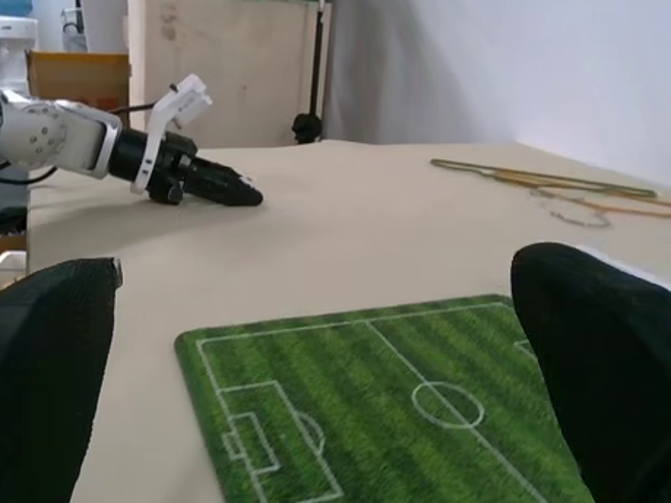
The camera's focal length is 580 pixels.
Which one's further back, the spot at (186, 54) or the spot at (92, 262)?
That would be the spot at (186, 54).
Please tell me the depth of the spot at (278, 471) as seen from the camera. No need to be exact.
Estimated at 0.23 m.
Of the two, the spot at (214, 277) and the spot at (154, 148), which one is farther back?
The spot at (154, 148), by depth.
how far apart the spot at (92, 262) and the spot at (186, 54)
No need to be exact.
I'd say 1.29 m.
